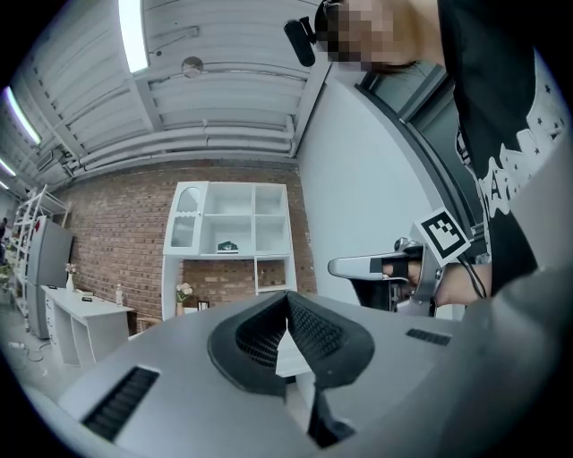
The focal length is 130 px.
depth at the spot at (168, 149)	126.0 cm
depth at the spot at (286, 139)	146.8 cm
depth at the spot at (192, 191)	100.8 cm
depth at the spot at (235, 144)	134.8 cm
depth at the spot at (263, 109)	133.1 cm
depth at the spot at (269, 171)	165.9 cm
